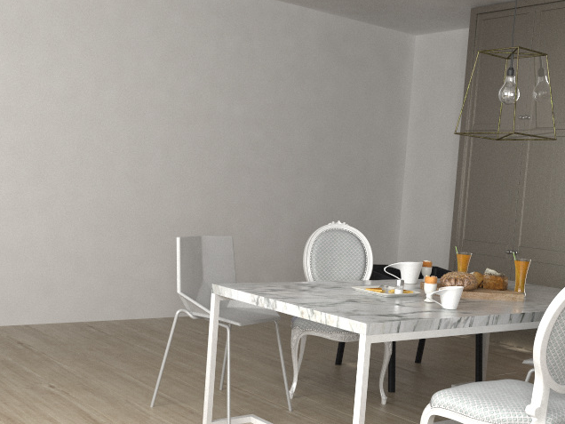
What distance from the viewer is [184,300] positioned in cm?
335

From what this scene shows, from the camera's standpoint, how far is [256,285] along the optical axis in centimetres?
315

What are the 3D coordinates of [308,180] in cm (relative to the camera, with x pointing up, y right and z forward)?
(25, 21, 629)

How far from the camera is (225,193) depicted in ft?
19.0

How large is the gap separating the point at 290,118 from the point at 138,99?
132 cm

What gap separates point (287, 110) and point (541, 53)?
2.92 meters

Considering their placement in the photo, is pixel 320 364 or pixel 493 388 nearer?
pixel 493 388

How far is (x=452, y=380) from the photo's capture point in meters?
4.27

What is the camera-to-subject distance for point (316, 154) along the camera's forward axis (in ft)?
20.8

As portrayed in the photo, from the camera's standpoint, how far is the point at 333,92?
6.39 metres

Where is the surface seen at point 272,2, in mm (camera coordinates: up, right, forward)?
(1566, -78, 5949)

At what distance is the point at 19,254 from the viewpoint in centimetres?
487

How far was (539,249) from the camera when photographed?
5.30m

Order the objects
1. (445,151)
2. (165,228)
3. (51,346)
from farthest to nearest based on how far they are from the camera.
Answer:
(445,151) → (165,228) → (51,346)

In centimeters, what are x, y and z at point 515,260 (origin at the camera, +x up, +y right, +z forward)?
(-21, 101, 341)

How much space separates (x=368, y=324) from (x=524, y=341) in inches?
130

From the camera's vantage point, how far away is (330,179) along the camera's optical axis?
6.44m

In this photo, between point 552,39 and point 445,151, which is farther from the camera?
point 445,151

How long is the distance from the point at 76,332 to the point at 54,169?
104 cm

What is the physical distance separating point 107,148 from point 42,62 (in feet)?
2.23

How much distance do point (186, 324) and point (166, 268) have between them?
1.49 feet

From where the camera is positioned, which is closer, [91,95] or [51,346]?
[51,346]

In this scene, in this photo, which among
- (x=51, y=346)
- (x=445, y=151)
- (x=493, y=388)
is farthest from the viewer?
(x=445, y=151)
